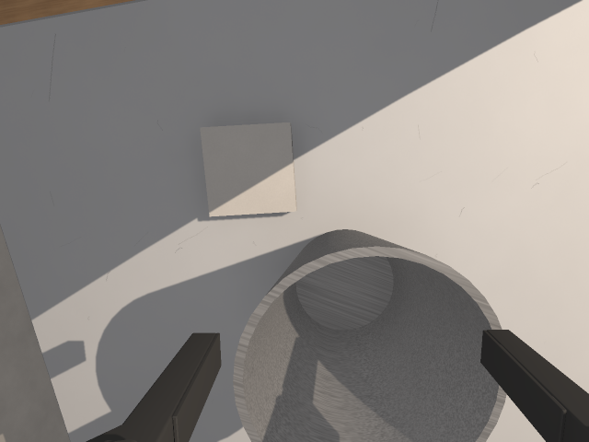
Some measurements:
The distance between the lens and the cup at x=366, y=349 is 19.6 centimeters.
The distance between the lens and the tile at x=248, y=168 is 19.8 centimeters.
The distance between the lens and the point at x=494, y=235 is 20.8 centimeters.
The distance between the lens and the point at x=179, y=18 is 19.7 centimeters.
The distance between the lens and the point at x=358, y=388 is 17.1 centimeters.
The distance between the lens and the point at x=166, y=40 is 19.9 centimeters.
